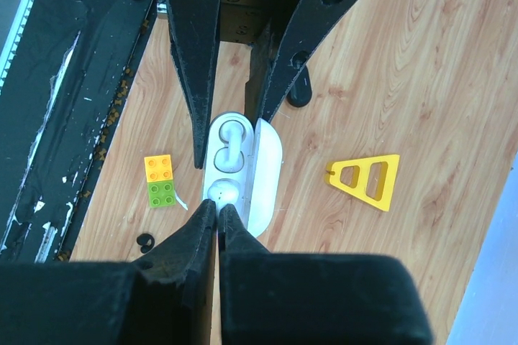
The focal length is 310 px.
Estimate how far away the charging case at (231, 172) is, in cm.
16.1
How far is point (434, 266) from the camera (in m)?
0.572
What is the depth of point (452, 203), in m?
0.568
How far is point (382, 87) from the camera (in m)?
0.500
